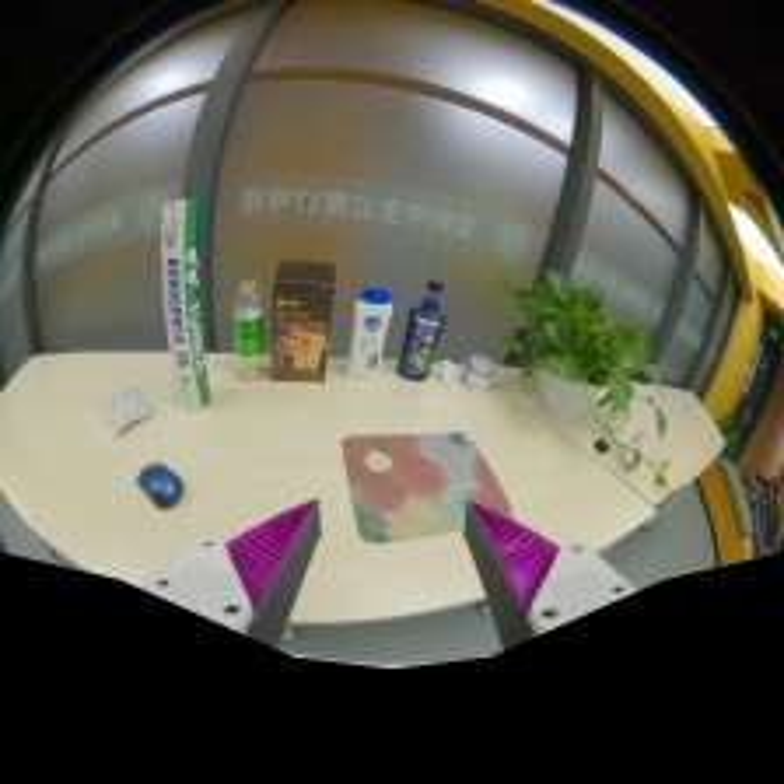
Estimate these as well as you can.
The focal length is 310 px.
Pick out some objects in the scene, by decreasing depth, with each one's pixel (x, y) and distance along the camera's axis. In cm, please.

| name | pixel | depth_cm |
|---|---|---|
| dark blue pump bottle | [425, 327] | 64.7 |
| white bottle | [372, 316] | 60.1 |
| green potted plant | [575, 362] | 56.5 |
| brown cardboard box | [302, 292] | 52.6 |
| white bottle | [246, 302] | 51.3 |
| floral mouse pad | [400, 484] | 46.5 |
| blue computer mouse | [162, 484] | 32.2 |
| tall green white box | [180, 218] | 30.2 |

